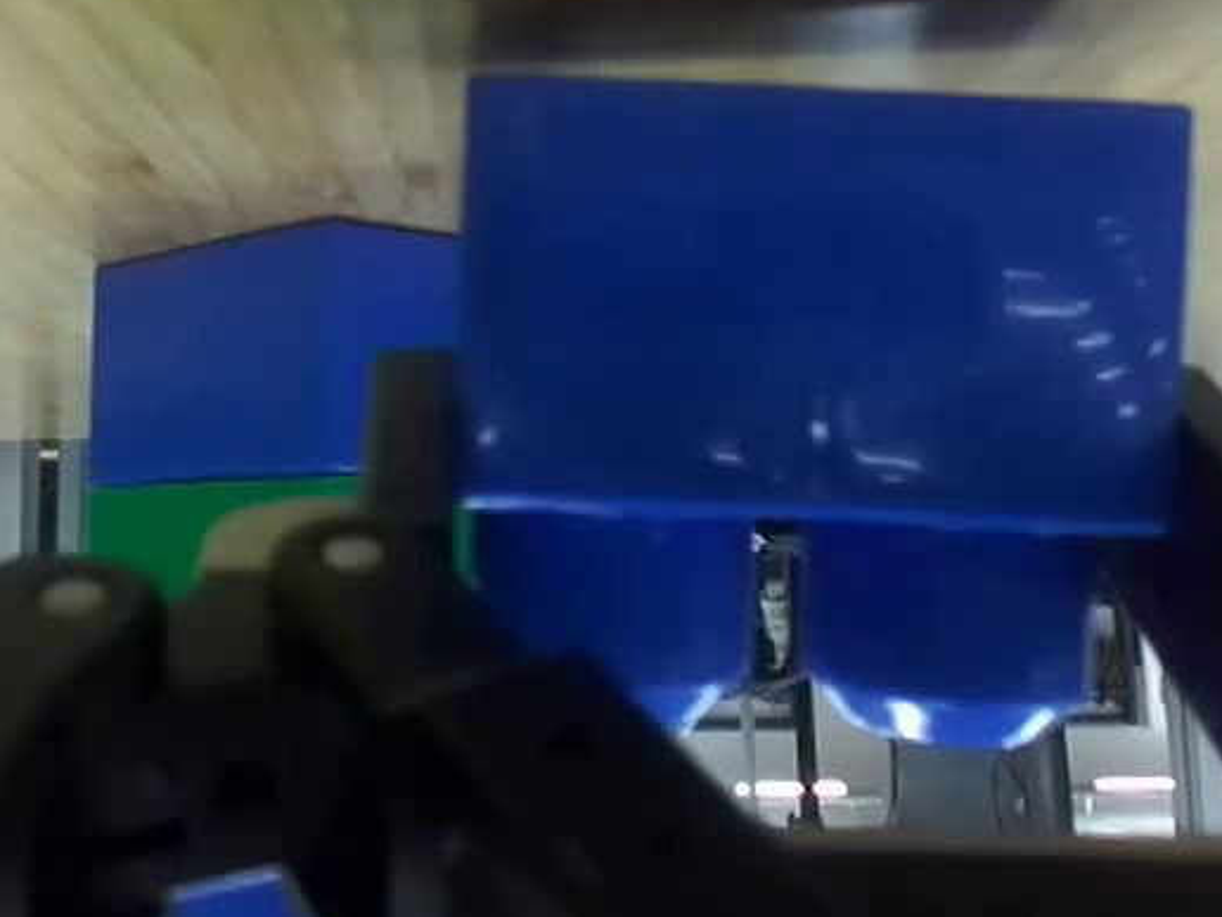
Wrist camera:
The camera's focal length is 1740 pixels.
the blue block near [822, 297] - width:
3.5 centimetres
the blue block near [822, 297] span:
6.0 centimetres
